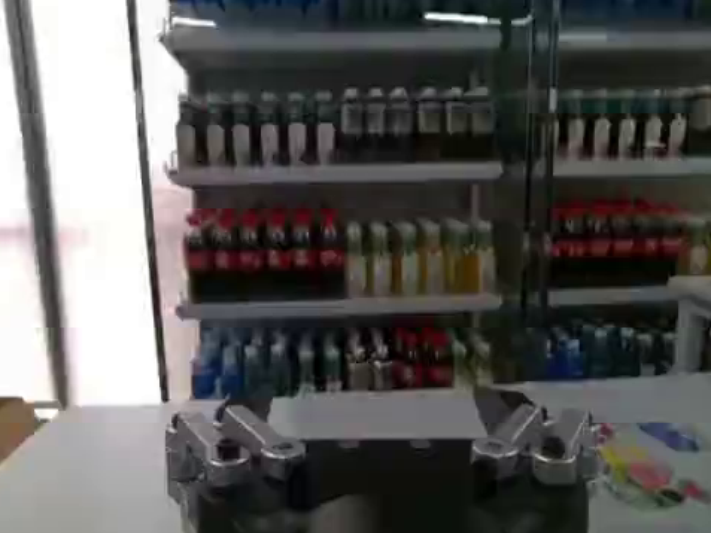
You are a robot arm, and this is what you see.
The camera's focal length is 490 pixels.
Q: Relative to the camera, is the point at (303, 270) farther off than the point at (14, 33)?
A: No
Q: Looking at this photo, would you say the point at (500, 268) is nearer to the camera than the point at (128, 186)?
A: Yes
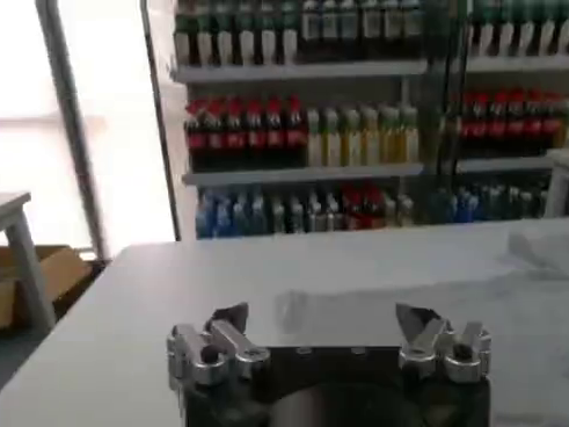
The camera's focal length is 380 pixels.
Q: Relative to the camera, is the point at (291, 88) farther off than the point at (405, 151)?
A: Yes
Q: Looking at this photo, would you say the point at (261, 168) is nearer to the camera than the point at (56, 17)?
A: Yes
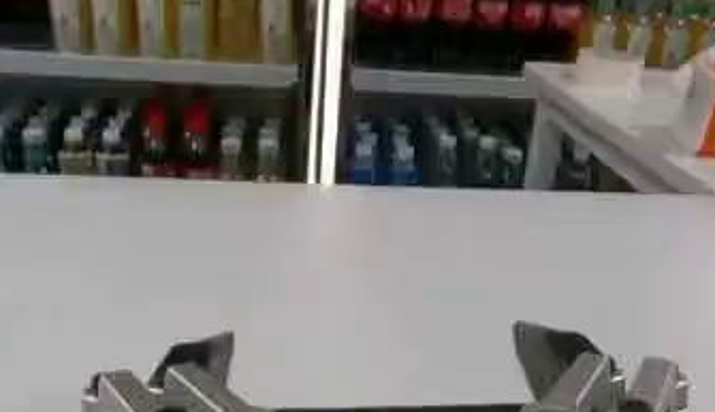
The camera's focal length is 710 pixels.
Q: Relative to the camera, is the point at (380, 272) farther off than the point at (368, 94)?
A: No
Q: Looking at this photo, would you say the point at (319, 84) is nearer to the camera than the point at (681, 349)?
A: No
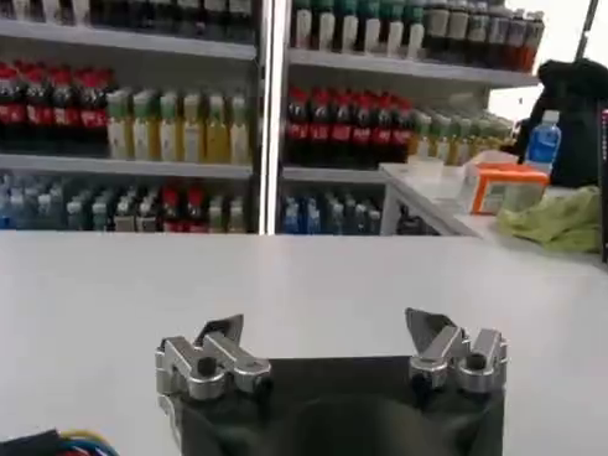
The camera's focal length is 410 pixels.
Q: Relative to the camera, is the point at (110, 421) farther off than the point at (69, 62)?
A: No
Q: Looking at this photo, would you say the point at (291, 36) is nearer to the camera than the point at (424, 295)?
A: No
